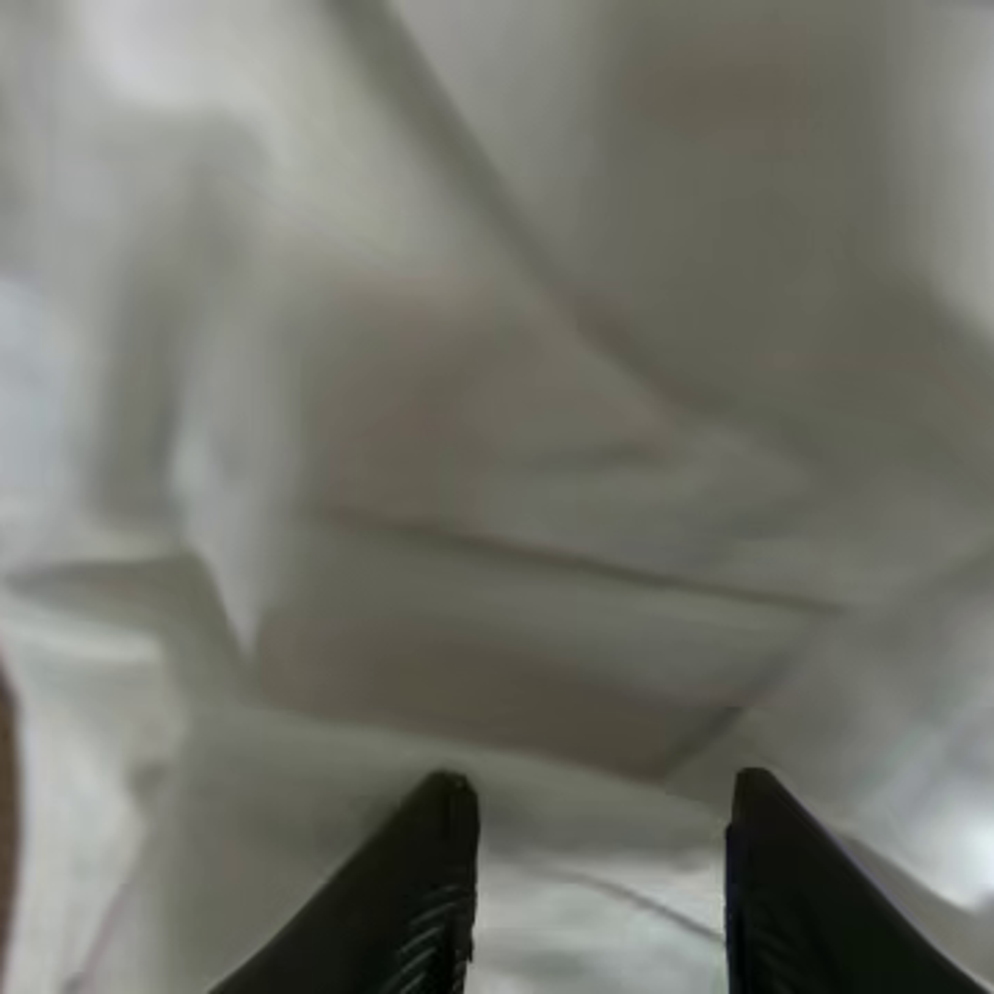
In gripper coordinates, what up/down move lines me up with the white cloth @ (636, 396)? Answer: Move 3.2 cm up.
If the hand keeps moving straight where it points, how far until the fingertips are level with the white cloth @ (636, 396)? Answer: Estimated 4.2 cm.
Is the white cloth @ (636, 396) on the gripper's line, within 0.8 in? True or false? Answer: False.
